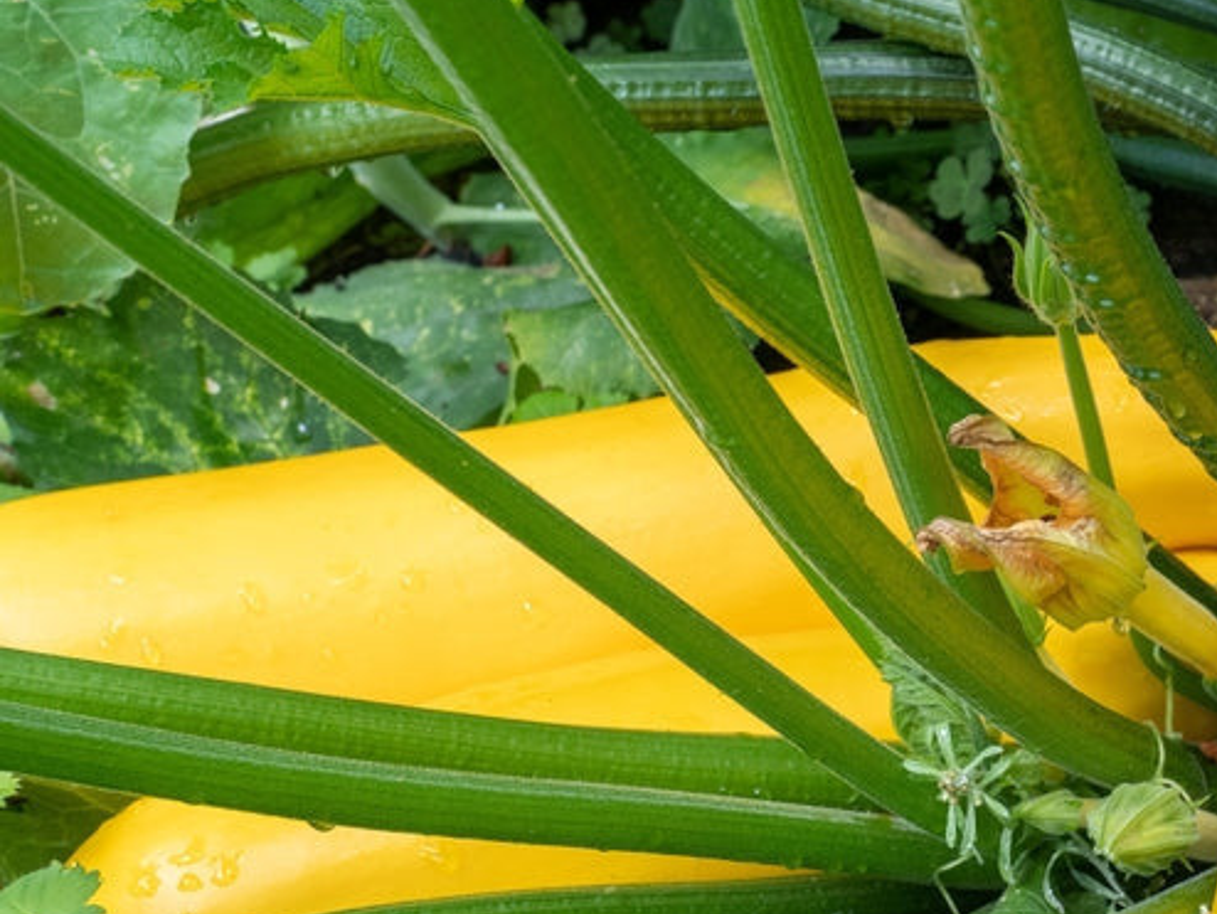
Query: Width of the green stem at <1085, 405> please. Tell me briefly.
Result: 0.6 cm or so.
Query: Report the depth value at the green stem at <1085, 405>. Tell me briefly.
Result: Roughly 64.6 cm from the viewpoint.
